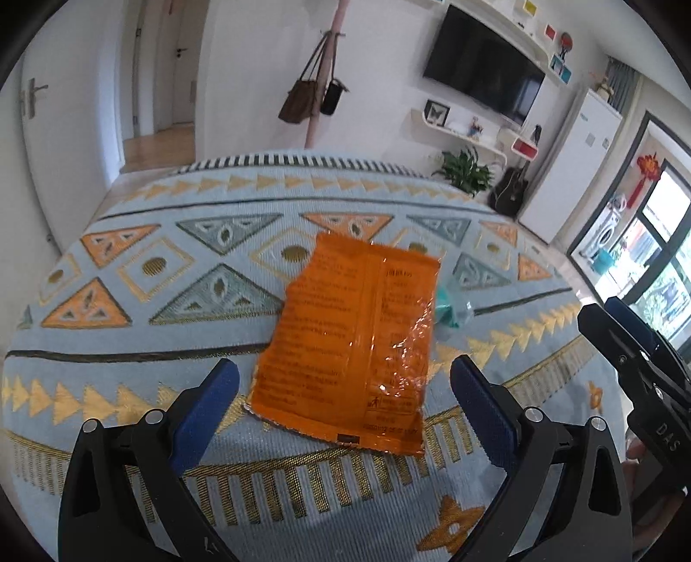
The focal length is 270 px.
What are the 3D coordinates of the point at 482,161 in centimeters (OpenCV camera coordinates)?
(118.1, -108.3, 188.9)

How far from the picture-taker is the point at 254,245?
175mm

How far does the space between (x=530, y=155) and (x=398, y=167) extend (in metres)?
2.39

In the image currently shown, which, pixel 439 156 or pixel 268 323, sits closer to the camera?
pixel 268 323

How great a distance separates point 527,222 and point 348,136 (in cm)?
198.4

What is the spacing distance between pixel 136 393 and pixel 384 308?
0.14 m

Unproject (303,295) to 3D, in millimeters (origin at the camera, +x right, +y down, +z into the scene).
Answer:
(-21, 4, 132)

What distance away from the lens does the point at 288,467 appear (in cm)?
9.7

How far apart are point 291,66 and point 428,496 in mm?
1725

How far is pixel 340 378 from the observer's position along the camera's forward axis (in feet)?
0.37

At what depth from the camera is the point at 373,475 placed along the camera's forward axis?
102mm

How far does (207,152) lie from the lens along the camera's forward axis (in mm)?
1385

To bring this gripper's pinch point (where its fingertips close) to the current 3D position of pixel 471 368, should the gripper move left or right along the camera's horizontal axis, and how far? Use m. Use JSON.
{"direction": "right", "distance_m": 0.050}

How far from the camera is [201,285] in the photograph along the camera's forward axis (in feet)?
0.48

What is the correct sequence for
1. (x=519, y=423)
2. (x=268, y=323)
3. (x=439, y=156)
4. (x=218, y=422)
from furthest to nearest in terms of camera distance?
(x=439, y=156)
(x=268, y=323)
(x=218, y=422)
(x=519, y=423)

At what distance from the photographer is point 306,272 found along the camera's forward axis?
13.9 centimetres

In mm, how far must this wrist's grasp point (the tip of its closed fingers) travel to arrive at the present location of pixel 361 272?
44

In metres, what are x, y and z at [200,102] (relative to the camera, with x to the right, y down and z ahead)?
(-0.860, -1.091, 1.113)

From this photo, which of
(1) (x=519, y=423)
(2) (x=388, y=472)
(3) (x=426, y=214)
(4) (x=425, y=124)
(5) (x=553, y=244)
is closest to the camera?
(1) (x=519, y=423)

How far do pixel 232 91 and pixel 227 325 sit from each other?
163.2 cm

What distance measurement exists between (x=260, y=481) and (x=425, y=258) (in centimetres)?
14.5

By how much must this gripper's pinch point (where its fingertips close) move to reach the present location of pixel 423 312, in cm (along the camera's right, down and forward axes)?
(4.0, -2.1, 0.2)

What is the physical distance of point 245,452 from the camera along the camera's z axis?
0.317 feet

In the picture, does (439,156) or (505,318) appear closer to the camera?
(505,318)

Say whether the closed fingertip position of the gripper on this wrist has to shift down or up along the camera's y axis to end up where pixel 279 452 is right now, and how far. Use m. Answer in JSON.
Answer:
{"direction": "down", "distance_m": 0.040}

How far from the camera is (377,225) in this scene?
21.9 cm

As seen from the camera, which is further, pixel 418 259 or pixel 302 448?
pixel 418 259
